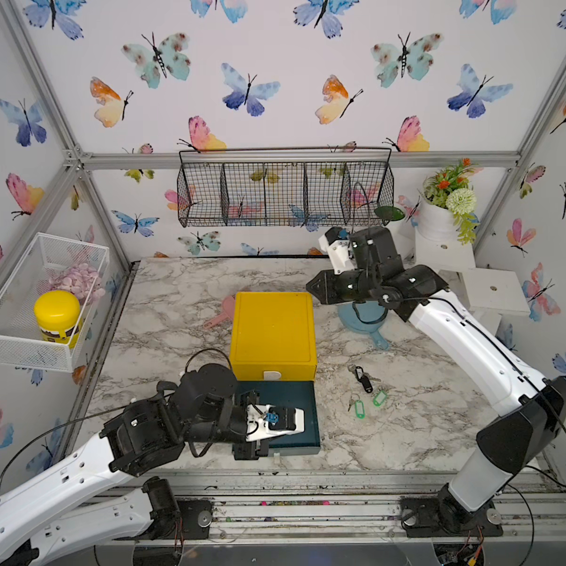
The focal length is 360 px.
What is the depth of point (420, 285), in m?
0.54
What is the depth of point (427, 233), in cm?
95.9
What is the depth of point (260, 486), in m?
0.82
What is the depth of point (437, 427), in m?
0.88
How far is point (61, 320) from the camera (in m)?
0.65
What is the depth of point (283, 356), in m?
0.75
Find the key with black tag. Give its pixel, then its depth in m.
(366, 380), 0.959 m
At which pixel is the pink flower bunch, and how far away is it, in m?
(82, 280), 0.704 m
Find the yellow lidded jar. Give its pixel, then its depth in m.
(58, 313), 0.642 m
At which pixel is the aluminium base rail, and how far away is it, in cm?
(250, 507), 78.3 cm
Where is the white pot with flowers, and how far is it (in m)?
(447, 211), 0.867 m
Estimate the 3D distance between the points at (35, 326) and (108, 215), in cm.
55.3
